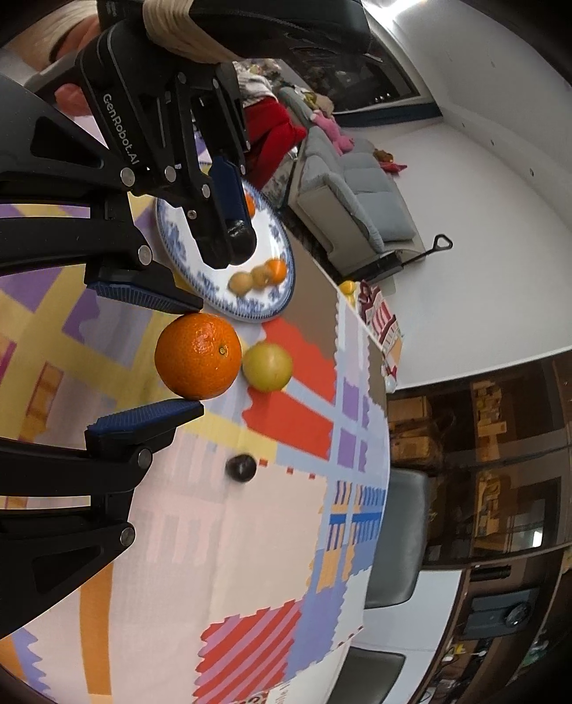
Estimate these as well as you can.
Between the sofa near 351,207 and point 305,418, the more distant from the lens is the sofa near 351,207.
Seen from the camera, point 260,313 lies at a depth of 297 millimeters.
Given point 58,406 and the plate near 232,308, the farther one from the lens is the plate near 232,308.
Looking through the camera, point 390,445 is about 1193 millimeters away.
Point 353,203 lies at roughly 1536 millimeters from the camera.
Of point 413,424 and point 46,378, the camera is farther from point 413,424.
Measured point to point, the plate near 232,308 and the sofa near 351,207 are 1707 millimeters apart.
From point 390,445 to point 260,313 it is 1189 millimeters.
